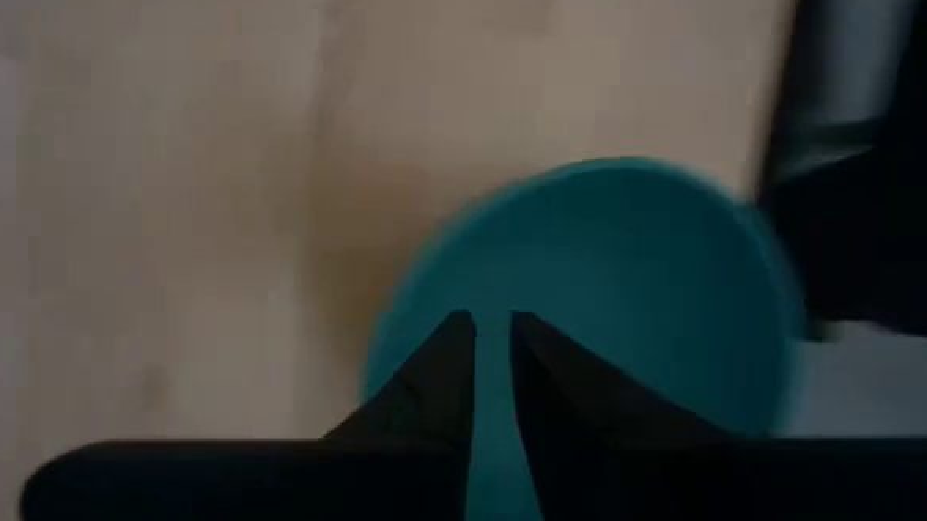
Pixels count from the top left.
Q: how far is the blue bowl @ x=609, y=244 in front of gripper along the direction its pointing
Give it in inches.
A: 3.2 inches.
Q: Which way is the blue bowl, left or right of the gripper jaws?
A: Right.
